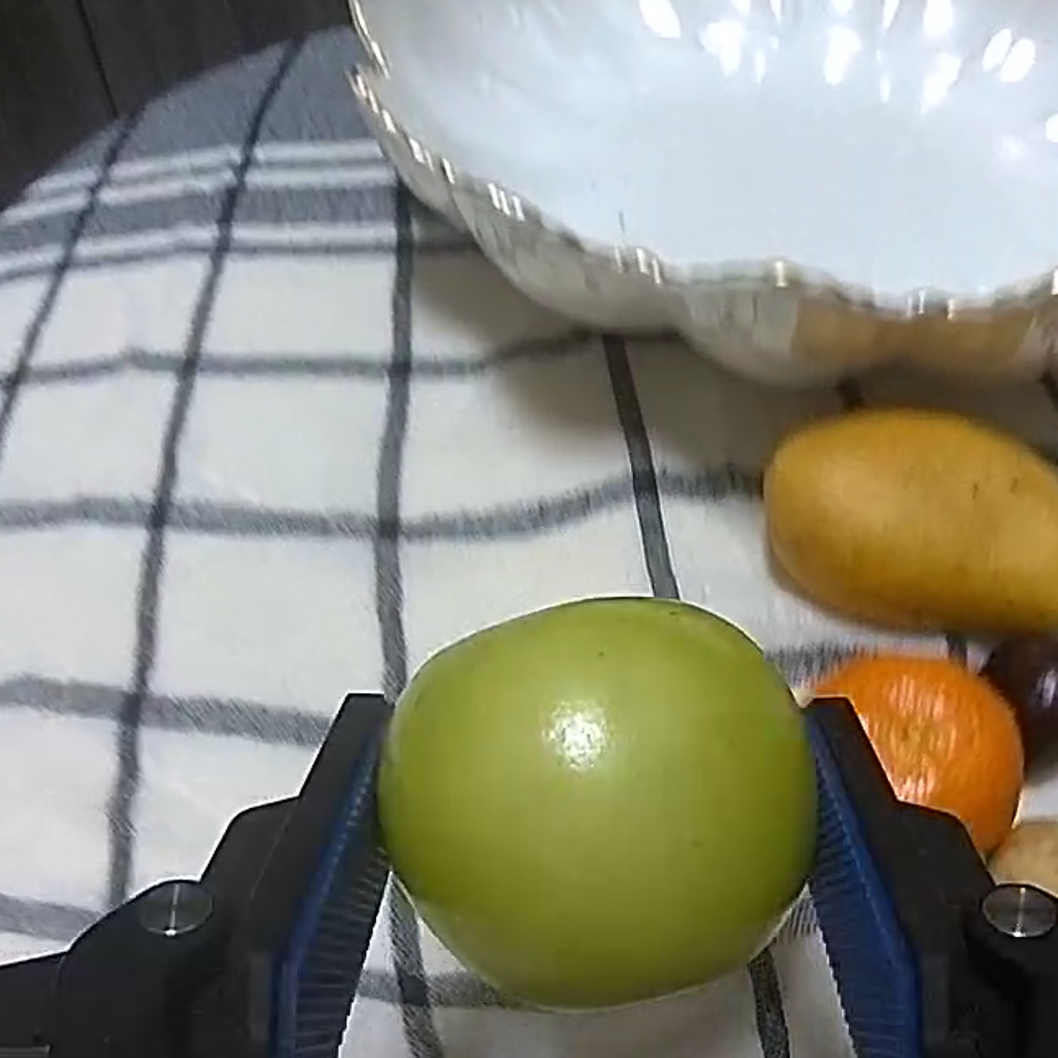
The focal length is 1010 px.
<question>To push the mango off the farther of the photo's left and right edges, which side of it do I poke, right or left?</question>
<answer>right</answer>
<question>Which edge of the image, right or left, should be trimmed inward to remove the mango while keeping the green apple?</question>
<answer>right</answer>
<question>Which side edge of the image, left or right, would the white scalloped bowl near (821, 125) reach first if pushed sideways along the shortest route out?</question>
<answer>right</answer>
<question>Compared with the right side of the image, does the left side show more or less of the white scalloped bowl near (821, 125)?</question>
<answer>less</answer>
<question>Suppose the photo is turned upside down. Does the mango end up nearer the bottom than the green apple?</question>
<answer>yes</answer>
